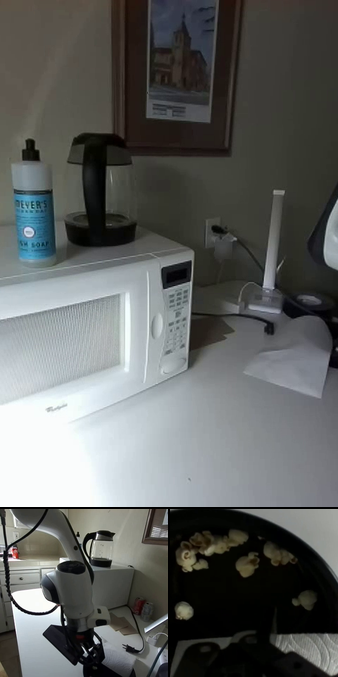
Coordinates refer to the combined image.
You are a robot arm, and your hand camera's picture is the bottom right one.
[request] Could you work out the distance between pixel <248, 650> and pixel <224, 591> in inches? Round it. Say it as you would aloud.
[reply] Five inches.
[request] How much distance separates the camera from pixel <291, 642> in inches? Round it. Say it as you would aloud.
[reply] Eight inches.
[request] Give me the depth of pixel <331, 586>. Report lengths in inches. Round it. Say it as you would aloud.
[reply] Six inches.
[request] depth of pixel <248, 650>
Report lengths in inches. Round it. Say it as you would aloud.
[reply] Four inches.
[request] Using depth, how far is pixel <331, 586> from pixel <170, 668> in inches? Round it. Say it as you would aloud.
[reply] Six inches.
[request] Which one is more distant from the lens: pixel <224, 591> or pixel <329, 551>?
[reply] Pixel <224, 591>.
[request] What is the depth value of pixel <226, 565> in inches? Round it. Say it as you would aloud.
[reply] Nine inches.
